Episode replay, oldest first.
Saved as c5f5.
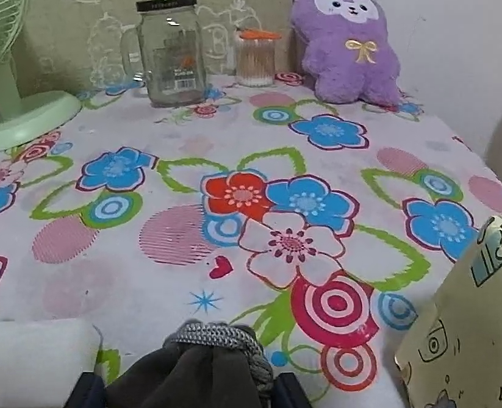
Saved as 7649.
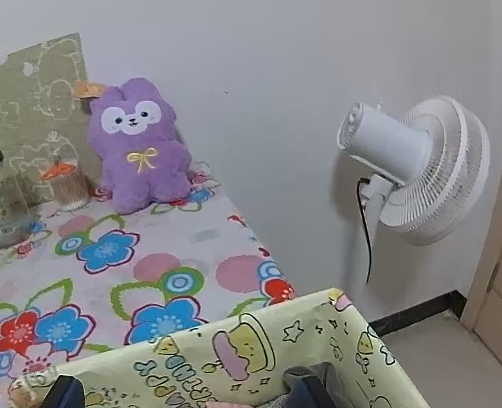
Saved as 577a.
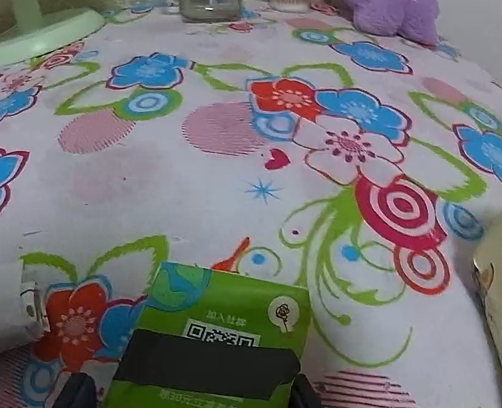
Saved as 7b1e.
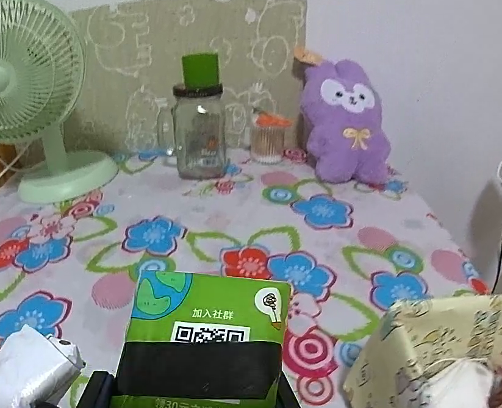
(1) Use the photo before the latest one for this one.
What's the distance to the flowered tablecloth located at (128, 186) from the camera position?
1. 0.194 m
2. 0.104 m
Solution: 1.
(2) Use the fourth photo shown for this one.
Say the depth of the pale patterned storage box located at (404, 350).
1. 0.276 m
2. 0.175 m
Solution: 2.
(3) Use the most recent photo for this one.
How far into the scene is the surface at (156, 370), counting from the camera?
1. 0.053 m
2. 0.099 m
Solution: 2.
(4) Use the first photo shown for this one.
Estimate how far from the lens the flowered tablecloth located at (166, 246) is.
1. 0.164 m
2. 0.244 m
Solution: 2.
